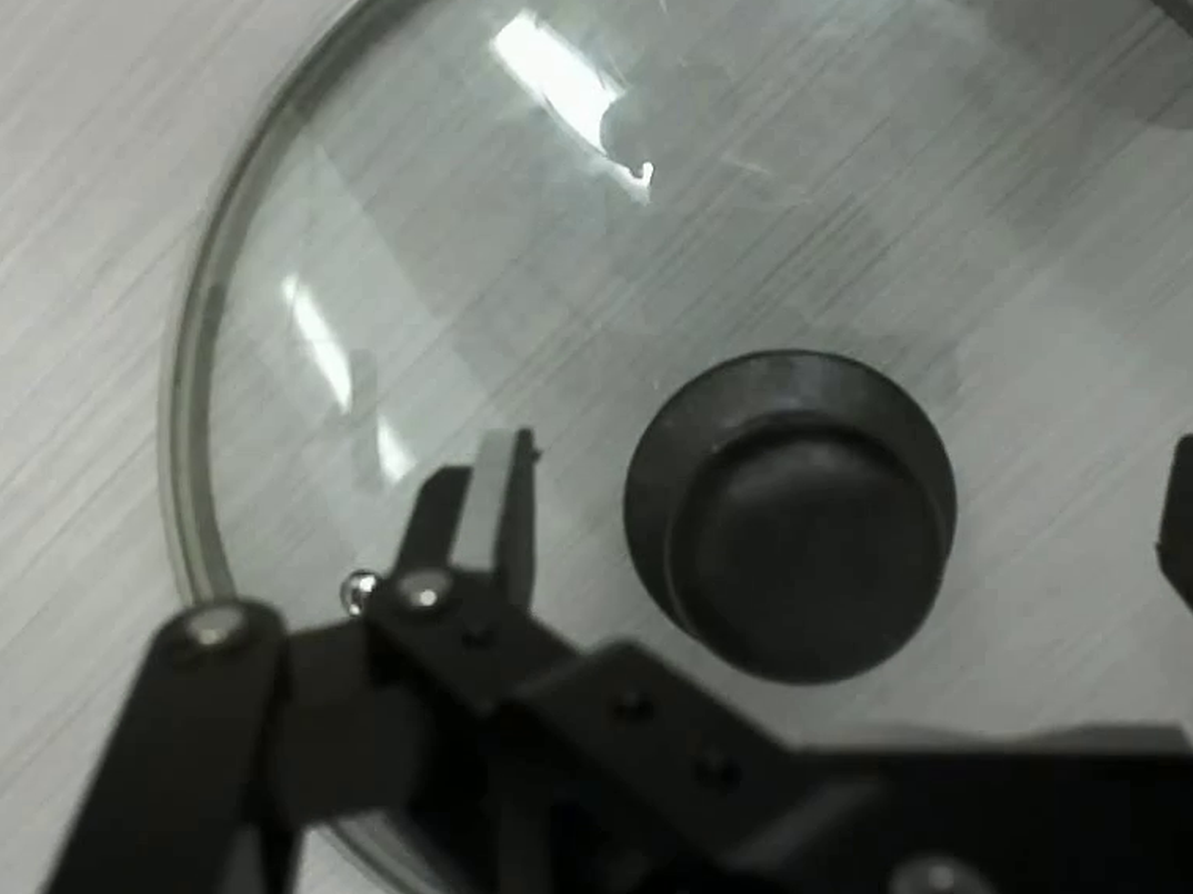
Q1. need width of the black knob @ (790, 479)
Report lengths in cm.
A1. Around 5.5 centimetres.

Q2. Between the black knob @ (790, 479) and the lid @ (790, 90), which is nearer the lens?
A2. The black knob.

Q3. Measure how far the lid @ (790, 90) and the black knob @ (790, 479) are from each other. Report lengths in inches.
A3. Around 3.4 inches.

